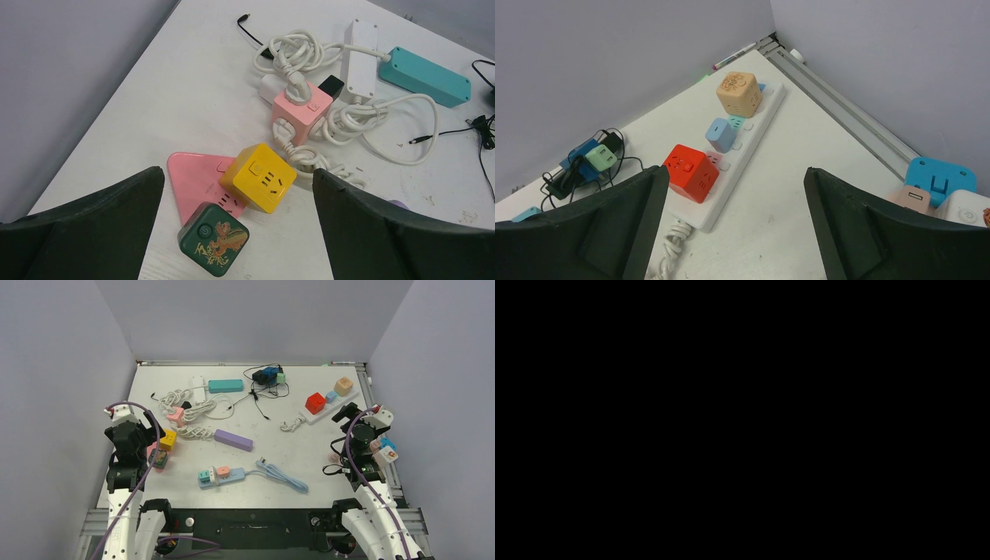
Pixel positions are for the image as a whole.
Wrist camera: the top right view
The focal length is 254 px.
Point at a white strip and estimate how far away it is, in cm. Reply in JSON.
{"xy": [737, 158], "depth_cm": 41.7}
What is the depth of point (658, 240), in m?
0.41
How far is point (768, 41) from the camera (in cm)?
64.4
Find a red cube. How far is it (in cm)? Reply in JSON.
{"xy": [690, 172], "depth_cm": 35.5}
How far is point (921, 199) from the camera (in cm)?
25.3
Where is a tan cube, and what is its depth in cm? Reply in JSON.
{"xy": [739, 92], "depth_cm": 41.6}
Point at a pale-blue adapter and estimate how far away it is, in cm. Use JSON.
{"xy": [719, 134], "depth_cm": 40.3}
